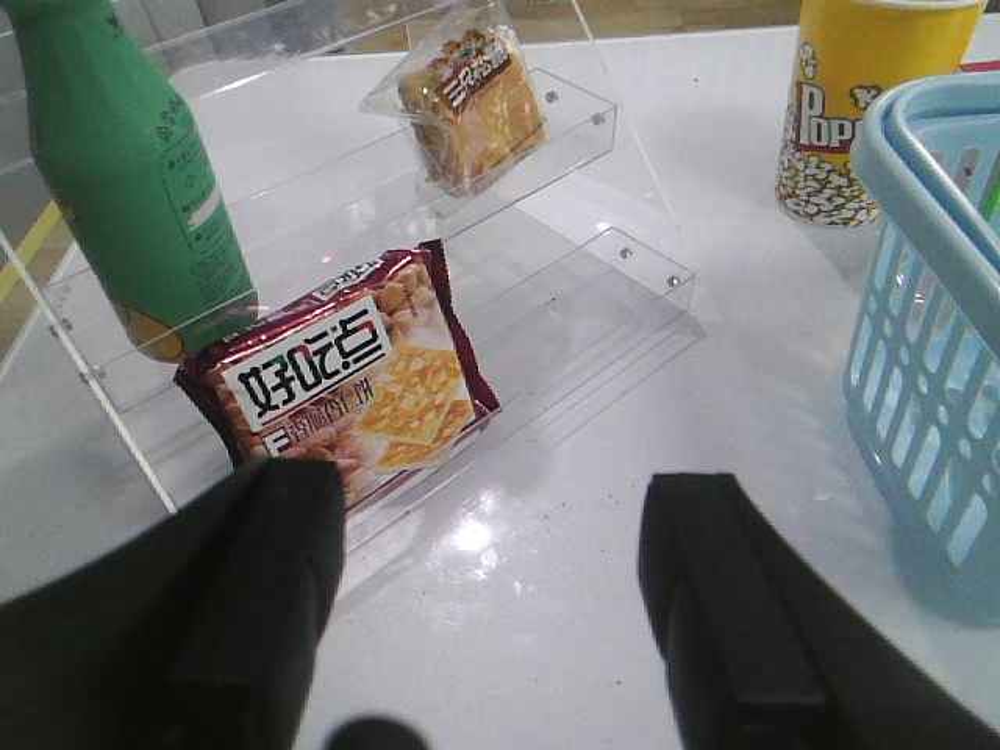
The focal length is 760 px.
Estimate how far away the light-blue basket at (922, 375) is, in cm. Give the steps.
Actual size ≈ 24.8 cm
Opposite edges: (921, 80), (921, 582)
Size in the image = 582 - 80 = 502 px
Depth = focal length * actual size / size in the image = 760 * 24.8 / 502 = 37.5 cm
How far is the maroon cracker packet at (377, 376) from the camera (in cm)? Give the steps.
Actual size ≈ 13.8 cm
Opposite edges: (230, 456), (463, 330)
Size in the image = sqrt((463 - 230)^2 + (456 - 330)^2) = 265 px
Depth = focal length * actual size / size in the image = 760 * 13.8 / 265 = 39.6 cm
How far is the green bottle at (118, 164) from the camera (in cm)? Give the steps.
Actual size ≈ 6.4 cm
Opposite edges: (55, 197), (196, 126)
Size in the image = sqrt((196 - 55)^2 + (197 - 126)^2) = 158 px
Depth = focal length * actual size / size in the image = 760 * 6.4 / 158 = 30.8 cm
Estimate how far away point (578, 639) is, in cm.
37.8
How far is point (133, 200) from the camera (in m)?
0.320
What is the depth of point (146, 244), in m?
0.335
